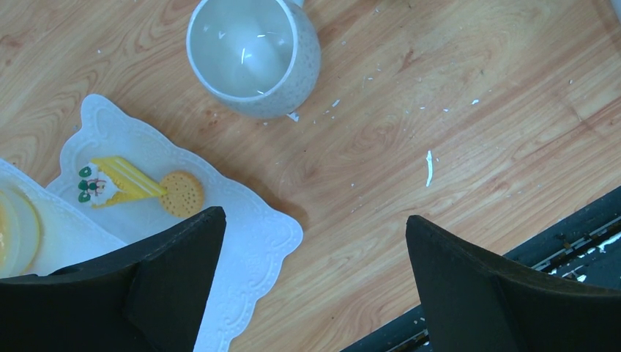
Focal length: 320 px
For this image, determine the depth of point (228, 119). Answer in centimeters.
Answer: Somewhere near 31.0 cm.
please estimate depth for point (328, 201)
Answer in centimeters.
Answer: Point (328, 201) sits about 31.2 cm away.
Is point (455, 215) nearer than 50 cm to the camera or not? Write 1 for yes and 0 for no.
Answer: 1
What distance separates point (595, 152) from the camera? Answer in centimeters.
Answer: It's roughly 27.9 cm from the lens.
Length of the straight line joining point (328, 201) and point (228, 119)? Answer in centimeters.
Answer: ~12.7 cm
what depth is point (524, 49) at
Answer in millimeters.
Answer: Somewhere near 272 mm.
